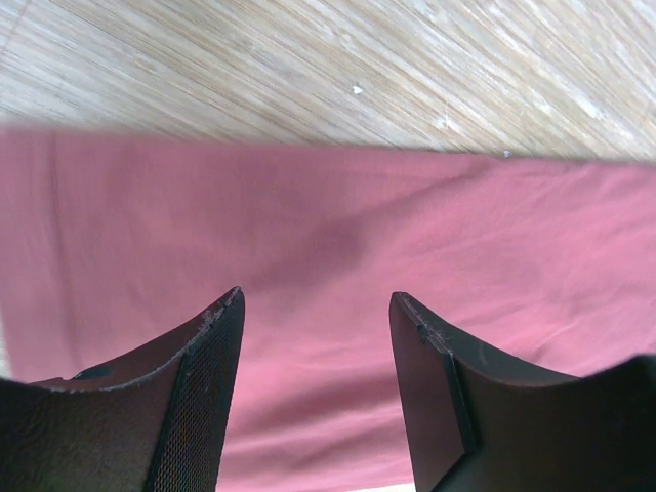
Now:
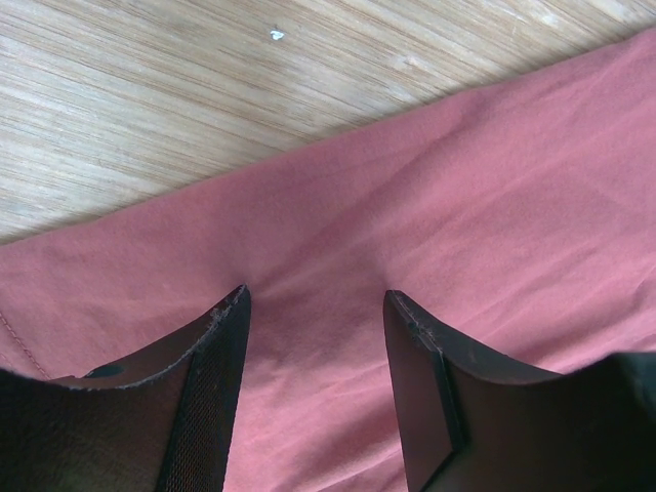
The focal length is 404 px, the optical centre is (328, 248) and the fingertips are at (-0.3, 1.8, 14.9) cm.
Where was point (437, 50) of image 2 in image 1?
[467, 118]
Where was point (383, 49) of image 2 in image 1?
[430, 112]
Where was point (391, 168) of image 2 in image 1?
[412, 187]
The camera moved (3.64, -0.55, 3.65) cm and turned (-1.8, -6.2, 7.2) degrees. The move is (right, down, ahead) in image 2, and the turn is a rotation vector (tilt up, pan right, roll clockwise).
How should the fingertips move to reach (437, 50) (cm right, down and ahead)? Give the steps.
In image 1: (467, 118)
Lens distortion: small
Without the rotation = (467, 118) rotated by (1.8, 6.2, -7.2) degrees = (500, 78)
Disparity in x = 500 − 437 = 63 px
Pixels from centre = 500 − 328 = 172 px
Depth = (focal length × move right − pixels from centre × move ahead) ÷ disparity = (404 × 3.64 − 172 × 3.65) ÷ 63 = (1470.56 − 627.8) ÷ 63 = 842.76 ÷ 63 = 13.4 cm
Right of the camera = (x − centre x) × depth ÷ focal length = (437 − 328) × 13.4 ÷ 404 = 3.6 cm
Down from the camera = (y − centre y) × depth ÷ focal length = (50 − 248) × 13.4 ÷ 404 = -6.6 cm
From the fingertips = (right, down, depth) − fingertips = (3.6, -6.6, 13.4) − (-0.3, 1.8, 14.9) = (3.9, -8.4, -1.5) cm
Between the fingers? no
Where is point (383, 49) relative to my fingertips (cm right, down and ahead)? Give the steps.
In image 1: (430, 112)
Lens distortion: small
Without the rotation = (430, 112) rotated by (1.8, 6.2, -7.2) degrees = (460, 78)
Disparity in x = 460 − 383 = 77 px
Pixels from centre = 460 − 328 = 132 px
Depth = (focal length × move right − pixels from centre × move ahead) ÷ disparity = (404 × 3.64 − 132 × 3.65) ÷ 77 = (1470.56 − 481.8) ÷ 77 = 988.76 ÷ 77 = 12.8 cm
Right of the camera = (x − centre x) × depth ÷ focal length = (383 − 328) × 12.8 ÷ 404 = 1.7 cm
Down from the camera = (y − centre y) × depth ÷ focal length = (49 − 248) × 12.8 ÷ 404 = -6.3 cm
From the fingertips = (right, down, depth) − fingertips = (1.7, -6.3, 12.8) − (-0.3, 1.8, 14.9) = (2.0, -8.1, -2.1) cm
Between the fingers? no
